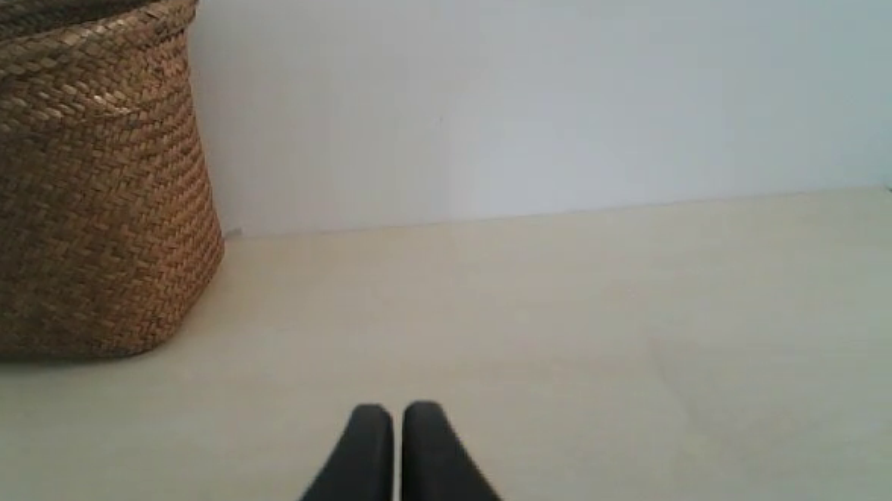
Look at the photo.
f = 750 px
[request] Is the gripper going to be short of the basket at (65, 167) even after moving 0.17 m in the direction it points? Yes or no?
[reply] yes
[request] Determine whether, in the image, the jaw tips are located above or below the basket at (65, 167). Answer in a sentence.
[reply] In the image, the jaw tips are below the basket at (65, 167).
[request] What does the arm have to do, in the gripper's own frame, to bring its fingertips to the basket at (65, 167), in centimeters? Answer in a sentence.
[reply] Move 19.4 cm to the left, 3.4 cm down and 33.2 cm forward.
